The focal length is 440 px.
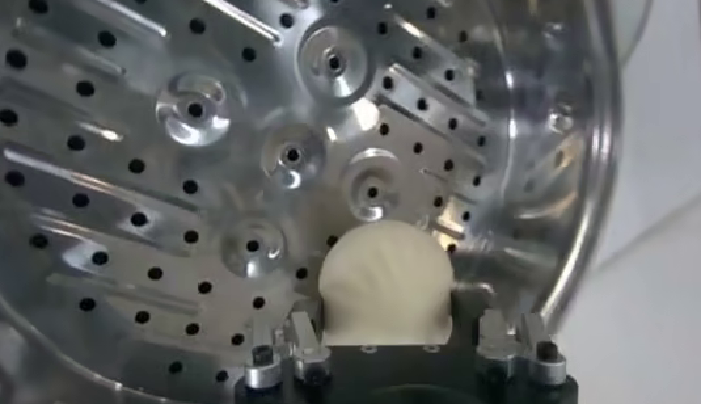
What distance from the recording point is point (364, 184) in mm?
239

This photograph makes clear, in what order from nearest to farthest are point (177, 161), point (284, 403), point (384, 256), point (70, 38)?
point (284, 403), point (70, 38), point (177, 161), point (384, 256)

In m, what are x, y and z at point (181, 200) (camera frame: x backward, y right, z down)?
(-0.211, -0.080, -0.001)

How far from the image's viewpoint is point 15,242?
0.624ft

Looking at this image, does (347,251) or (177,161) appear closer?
(177,161)

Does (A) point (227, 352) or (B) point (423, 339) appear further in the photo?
(A) point (227, 352)

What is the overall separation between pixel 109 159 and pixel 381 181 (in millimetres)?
132

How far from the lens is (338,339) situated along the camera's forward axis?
8.88 inches

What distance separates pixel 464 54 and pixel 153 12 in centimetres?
15.9

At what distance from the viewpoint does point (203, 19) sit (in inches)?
7.68

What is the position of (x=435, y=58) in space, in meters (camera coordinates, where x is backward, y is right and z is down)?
(-0.238, 0.047, -0.079)

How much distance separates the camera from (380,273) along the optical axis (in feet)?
0.749

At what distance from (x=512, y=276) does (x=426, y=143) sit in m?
0.093

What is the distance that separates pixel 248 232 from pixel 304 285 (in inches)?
1.74

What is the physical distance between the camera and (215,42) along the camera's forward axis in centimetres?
19.9

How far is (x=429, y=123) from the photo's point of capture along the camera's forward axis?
0.244 meters

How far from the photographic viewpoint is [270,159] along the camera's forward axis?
0.220 metres

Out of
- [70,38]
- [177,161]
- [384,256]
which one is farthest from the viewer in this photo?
[384,256]

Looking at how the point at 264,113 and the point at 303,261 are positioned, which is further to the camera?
the point at 303,261

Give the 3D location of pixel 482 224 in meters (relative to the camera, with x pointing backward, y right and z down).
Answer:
(-0.268, 0.083, 0.014)

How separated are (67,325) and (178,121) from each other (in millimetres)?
107

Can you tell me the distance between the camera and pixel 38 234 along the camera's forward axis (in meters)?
0.193

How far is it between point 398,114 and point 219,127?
0.094 m
